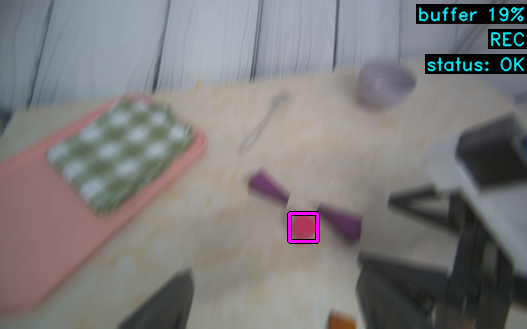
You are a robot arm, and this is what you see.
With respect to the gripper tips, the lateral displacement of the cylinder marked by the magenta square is 4.2 cm right.
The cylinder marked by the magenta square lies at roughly 23.3 cm from the camera.
